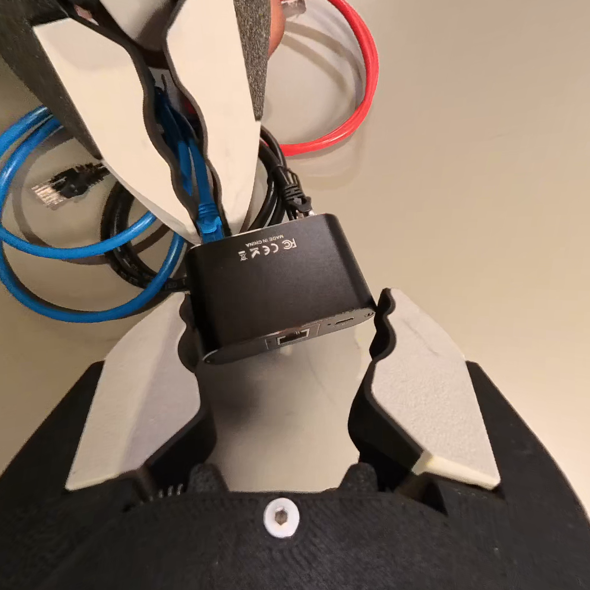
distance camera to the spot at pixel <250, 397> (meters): 0.183
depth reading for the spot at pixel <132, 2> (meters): 0.116
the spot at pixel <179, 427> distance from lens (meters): 0.067
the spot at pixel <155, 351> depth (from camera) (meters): 0.089
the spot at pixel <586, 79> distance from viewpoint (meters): 0.258
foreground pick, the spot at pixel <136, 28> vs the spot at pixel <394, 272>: spot at pixel <136, 28>
